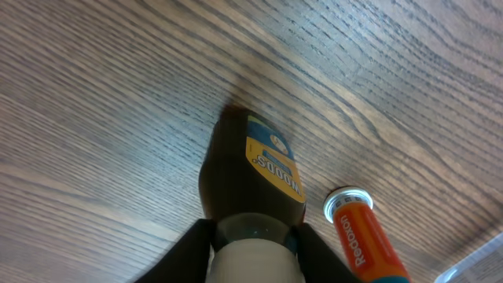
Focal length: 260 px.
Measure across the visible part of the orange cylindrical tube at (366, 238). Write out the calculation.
Real size ≈ 2.5 cm
Edges: (344, 250), (382, 231)
Size in the image = √((382 − 344)² + (250 − 231)²) = 42 px
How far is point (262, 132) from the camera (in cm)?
13.9
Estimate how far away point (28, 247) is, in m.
0.214
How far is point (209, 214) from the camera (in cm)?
9.6
